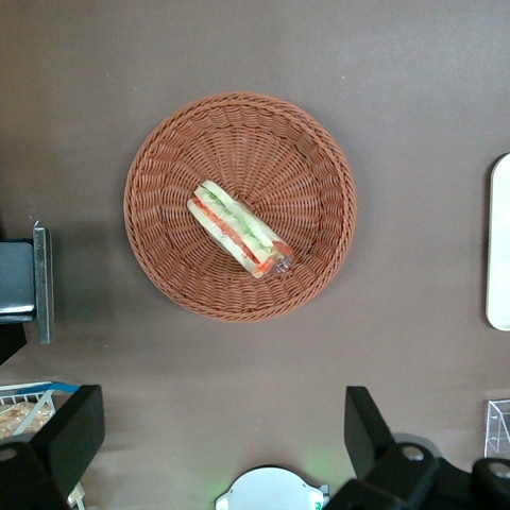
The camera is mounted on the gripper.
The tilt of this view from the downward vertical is 16°.
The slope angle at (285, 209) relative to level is 4°.
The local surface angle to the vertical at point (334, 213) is 29°.
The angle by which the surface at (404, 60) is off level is 0°.
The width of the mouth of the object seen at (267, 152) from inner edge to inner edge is 27.4 centimeters.
